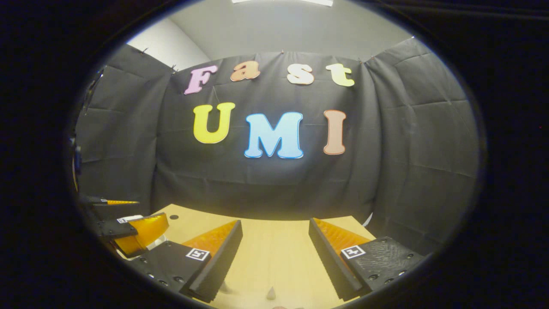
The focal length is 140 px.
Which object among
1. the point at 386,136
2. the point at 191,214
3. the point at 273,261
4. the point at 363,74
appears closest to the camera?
the point at 273,261

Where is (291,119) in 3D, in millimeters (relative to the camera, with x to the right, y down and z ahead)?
(97, -266, 794)

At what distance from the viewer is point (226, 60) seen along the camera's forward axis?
0.906 meters

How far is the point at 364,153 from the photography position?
2.388 feet

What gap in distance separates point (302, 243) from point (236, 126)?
0.786 m

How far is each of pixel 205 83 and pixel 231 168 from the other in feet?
2.721

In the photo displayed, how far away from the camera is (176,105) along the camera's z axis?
83.0cm

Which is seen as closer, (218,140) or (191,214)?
(191,214)

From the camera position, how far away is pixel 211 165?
773mm

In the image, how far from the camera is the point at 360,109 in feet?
2.569

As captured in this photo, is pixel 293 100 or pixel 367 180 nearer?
pixel 367 180

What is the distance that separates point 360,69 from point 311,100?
0.744 metres

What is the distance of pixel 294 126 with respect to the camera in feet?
2.576

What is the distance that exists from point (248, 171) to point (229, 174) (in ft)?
0.399

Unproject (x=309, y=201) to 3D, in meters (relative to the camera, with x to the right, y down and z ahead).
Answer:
(0.195, 0.275, 0.724)

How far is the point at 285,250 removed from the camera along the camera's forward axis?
387 millimetres

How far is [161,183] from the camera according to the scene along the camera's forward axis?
29.40 inches

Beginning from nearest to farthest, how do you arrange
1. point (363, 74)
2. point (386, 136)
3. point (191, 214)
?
point (191, 214)
point (386, 136)
point (363, 74)

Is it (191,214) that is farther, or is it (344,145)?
(344,145)

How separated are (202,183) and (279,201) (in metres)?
0.488

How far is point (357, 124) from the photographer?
2.532ft

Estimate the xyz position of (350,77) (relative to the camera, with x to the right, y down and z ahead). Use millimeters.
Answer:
(649, -778, 851)

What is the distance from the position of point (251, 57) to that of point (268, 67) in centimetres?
25.5
